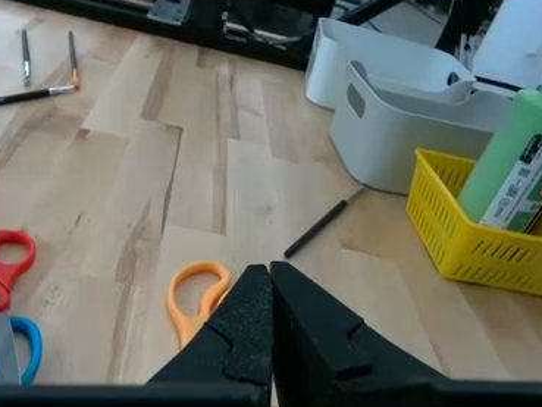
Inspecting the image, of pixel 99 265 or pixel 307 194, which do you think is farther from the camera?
pixel 307 194

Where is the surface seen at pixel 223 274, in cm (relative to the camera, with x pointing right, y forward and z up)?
(-2.9, 29.0, -4.3)

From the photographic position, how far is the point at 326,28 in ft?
2.181

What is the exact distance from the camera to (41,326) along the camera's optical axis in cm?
22.6

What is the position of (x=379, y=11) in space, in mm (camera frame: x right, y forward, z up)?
(157, 712, 282)

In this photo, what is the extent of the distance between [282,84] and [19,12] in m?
0.368

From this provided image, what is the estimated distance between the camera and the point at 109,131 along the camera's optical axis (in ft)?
1.333

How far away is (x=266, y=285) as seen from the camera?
0.301 feet

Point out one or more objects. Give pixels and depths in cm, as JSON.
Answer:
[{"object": "green bottle", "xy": [530, 152], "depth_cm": 31.6}]

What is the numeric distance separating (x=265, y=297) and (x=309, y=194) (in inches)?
12.99

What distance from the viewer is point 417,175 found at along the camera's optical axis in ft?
1.350

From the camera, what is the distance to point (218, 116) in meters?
0.500

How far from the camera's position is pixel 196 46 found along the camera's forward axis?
27.02 inches

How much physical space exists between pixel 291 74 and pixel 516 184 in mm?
431

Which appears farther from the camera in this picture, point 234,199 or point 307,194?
point 307,194

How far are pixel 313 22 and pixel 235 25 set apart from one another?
1.320 feet

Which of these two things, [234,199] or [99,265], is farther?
[234,199]

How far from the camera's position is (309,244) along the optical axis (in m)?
0.353
